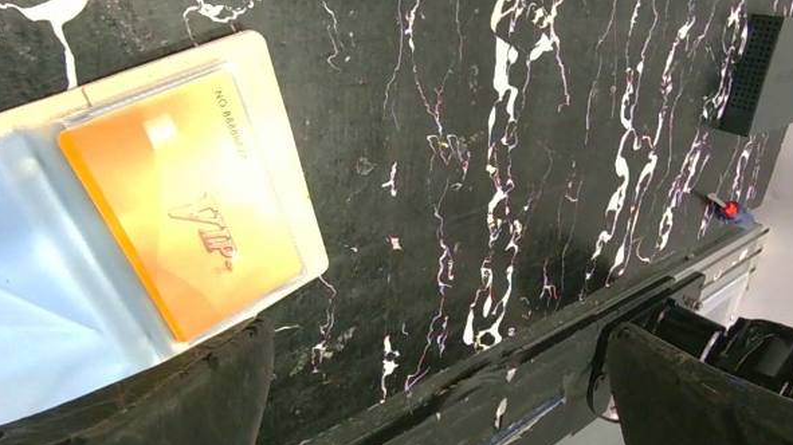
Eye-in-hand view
gripper aperture needed for the golden-yellow credit card at <163, 156>?
5.3 cm.
